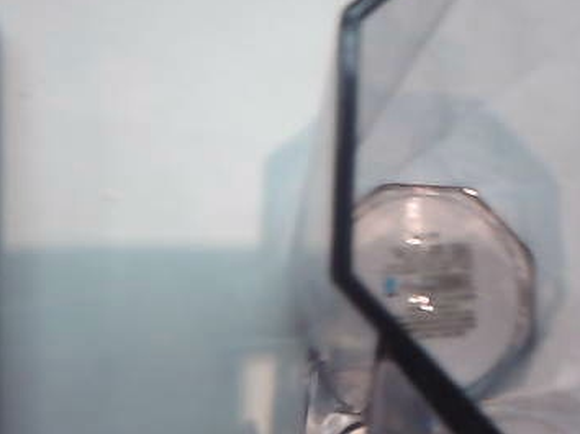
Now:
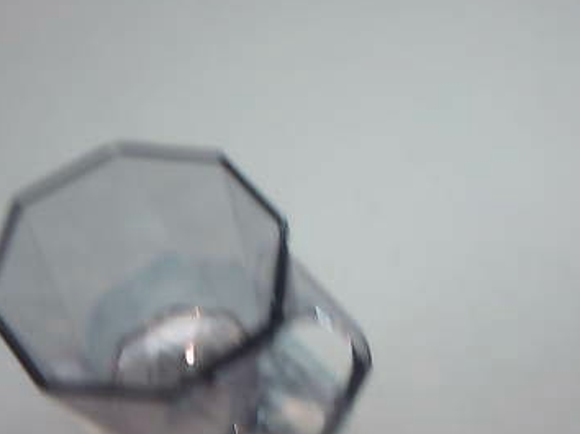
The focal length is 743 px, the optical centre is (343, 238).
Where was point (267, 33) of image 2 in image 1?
out of view
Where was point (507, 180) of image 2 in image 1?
out of view
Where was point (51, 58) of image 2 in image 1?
out of view
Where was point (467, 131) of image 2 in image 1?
out of view
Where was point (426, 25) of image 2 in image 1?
out of view
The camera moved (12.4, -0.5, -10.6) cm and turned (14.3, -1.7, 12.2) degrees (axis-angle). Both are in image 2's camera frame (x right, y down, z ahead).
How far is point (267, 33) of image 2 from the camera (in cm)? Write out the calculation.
Same point in image 1: out of view, so can't triangulate
Depth ≈ 37.9 cm
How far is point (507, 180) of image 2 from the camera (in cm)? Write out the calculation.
Same point in image 1: out of view, so can't triangulate
Depth ≈ 34.5 cm
